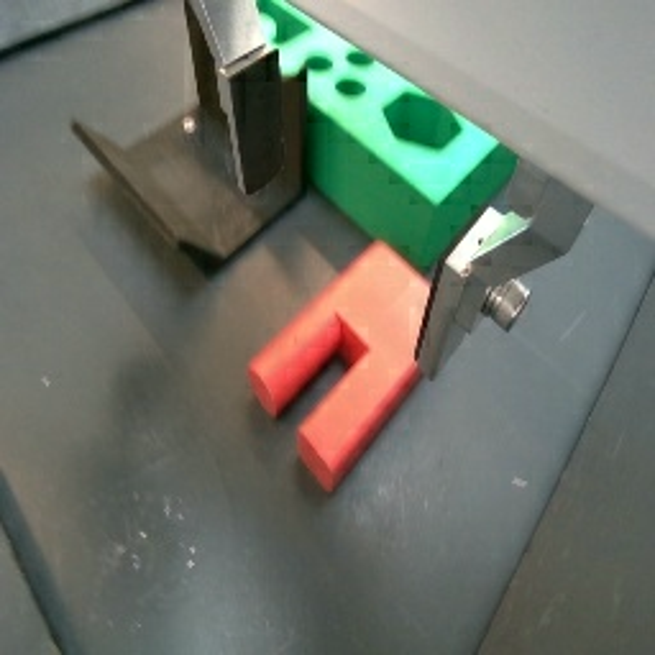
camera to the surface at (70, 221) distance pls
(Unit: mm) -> 273 mm.
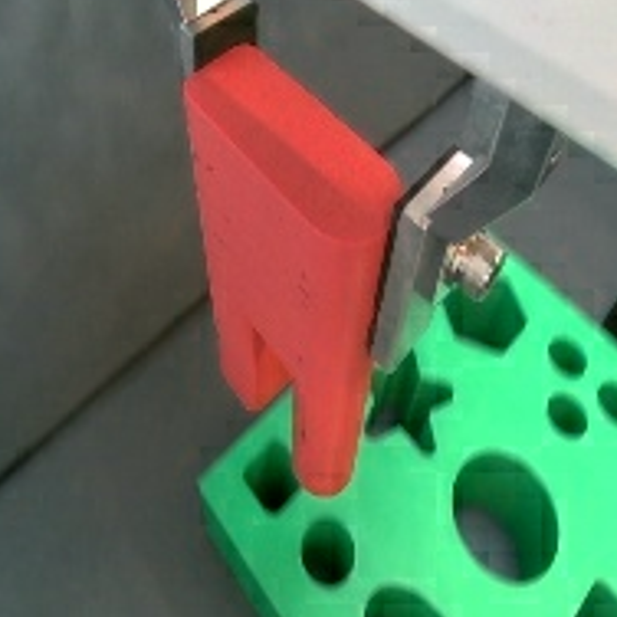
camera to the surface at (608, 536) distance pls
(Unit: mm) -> 260 mm.
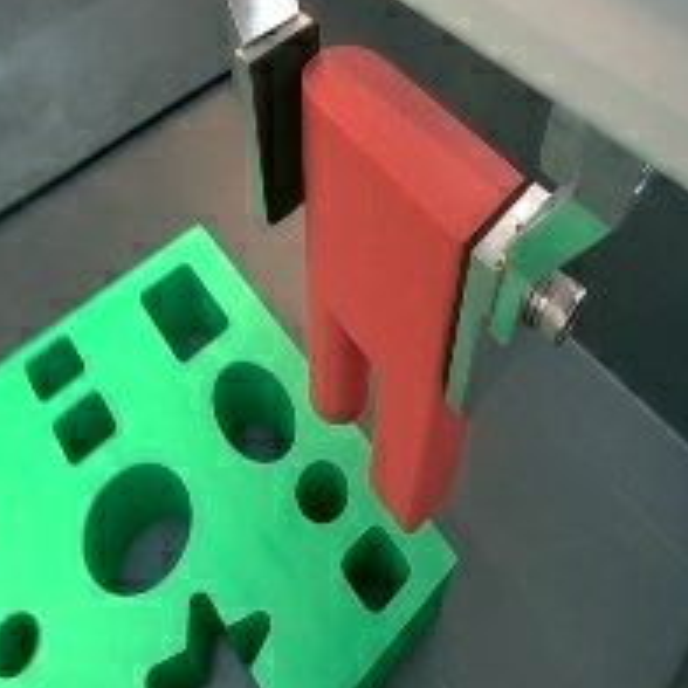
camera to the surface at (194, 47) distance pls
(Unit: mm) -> 507 mm.
